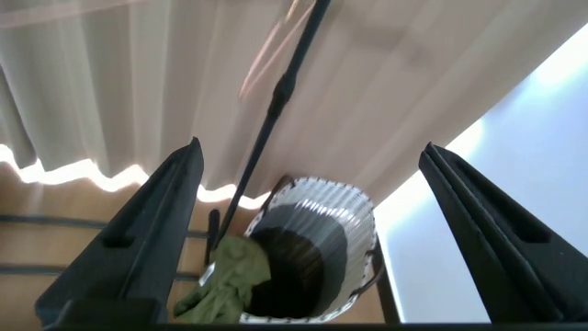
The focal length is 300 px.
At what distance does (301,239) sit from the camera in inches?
44.99

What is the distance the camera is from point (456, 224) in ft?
0.514

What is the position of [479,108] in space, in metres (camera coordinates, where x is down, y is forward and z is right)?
(-0.184, 0.967, 0.603)

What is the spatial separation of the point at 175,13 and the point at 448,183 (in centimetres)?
73.7

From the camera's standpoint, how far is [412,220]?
114.1cm

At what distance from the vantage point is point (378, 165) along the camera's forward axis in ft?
3.965

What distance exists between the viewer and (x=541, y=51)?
82.3cm

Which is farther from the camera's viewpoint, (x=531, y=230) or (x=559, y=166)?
(x=559, y=166)

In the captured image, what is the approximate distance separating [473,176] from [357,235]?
2.616 ft

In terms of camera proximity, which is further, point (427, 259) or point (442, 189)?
point (427, 259)

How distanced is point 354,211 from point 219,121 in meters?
0.540

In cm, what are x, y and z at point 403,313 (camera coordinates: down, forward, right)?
(56.2, 112.4, 41.6)

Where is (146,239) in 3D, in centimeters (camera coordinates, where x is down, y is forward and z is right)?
(3.0, 12.1, -6.0)

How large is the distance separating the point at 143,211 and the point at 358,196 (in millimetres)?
850

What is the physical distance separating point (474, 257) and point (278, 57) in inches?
31.46

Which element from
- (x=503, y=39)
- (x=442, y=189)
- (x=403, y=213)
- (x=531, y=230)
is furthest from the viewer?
(x=403, y=213)

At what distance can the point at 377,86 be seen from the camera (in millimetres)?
949

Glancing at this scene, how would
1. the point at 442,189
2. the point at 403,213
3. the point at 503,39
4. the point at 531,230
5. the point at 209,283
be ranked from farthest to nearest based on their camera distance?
the point at 403,213 > the point at 503,39 > the point at 209,283 > the point at 442,189 > the point at 531,230

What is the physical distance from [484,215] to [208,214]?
3.552 feet

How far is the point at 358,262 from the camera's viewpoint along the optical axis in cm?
82.3

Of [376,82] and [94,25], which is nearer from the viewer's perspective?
[94,25]

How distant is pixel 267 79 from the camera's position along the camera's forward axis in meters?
0.904

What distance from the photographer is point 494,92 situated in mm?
928
